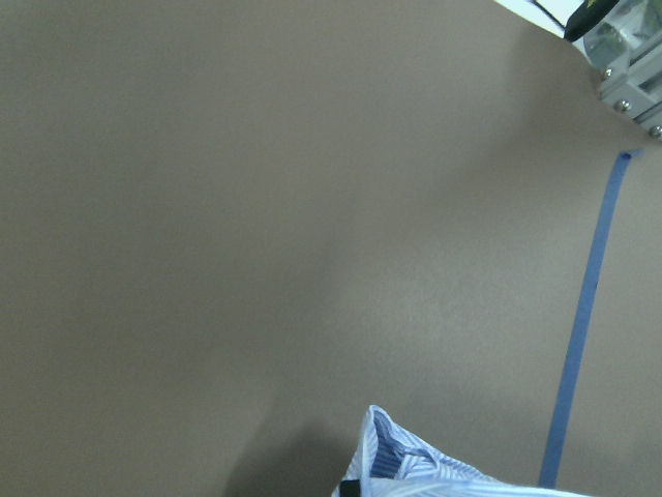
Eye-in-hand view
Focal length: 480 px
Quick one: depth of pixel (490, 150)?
295 mm
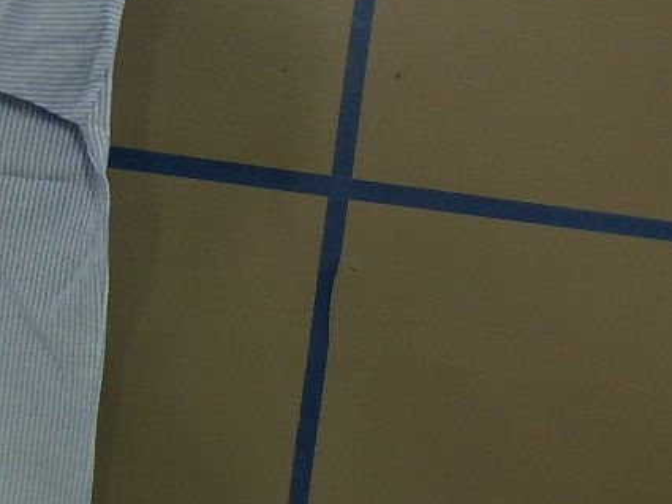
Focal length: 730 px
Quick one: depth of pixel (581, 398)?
375 mm
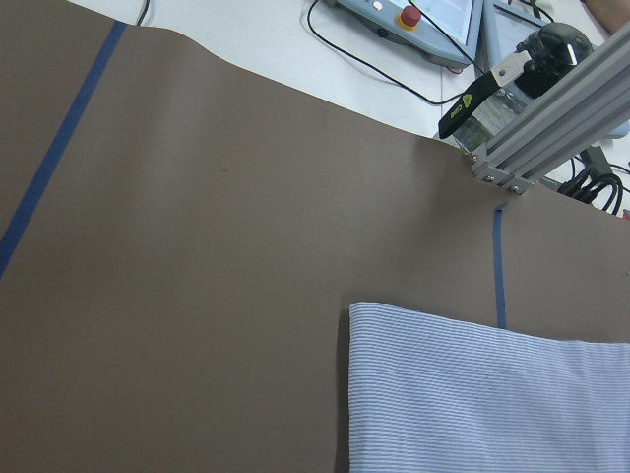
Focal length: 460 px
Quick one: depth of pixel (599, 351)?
441 mm
